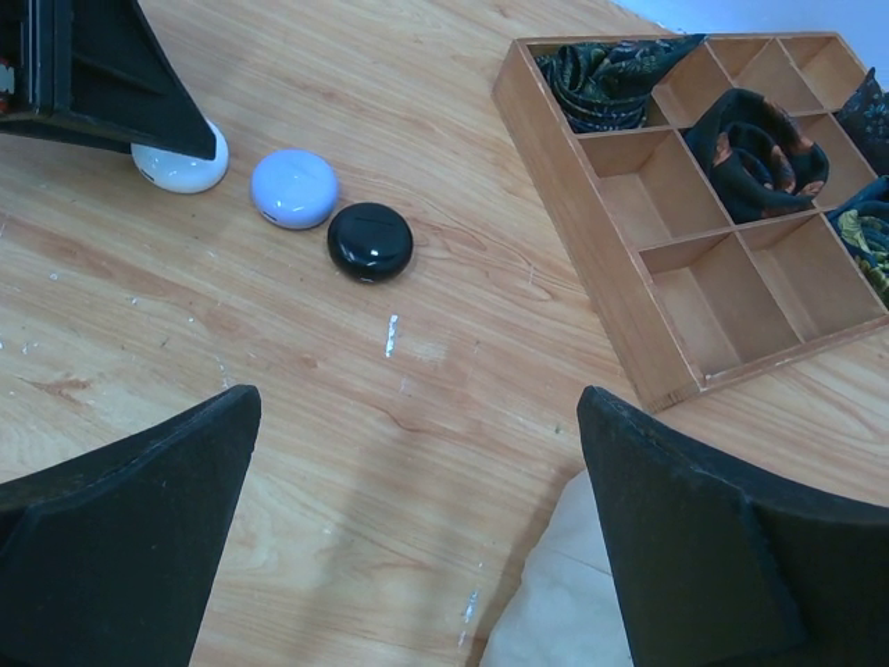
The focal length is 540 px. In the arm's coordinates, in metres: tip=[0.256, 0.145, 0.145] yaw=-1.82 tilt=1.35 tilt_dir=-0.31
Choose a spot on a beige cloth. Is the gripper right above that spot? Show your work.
Beige cloth: at (563, 621)
Going straight down, the gripper lands at: (358, 490)
Offset right in the image ≈ 0.088 m
Offset up in the image ≈ -0.057 m
Image right, in the arm's axes = (cos(yaw), sin(yaw)) = (cos(-1.82), sin(-1.82)) = (-0.247, -0.969)
Image up, in the arm's axes = (-sin(yaw), cos(yaw)) = (0.969, -0.247)
Move = offset right * image right + offset up * image up = 0.088 * (-0.247, -0.969) + (-0.057) * (0.969, -0.247) = (-0.077, -0.071) m
Target = tip + move = (0.256, 0.145) + (-0.077, -0.071) = (0.179, 0.074) m
Distance to move = sqrt((-0.077)^2 + (-0.071)^2) = 0.105 m
Lined up (within 0.02 m)? 0.105 >= 0.02, so no
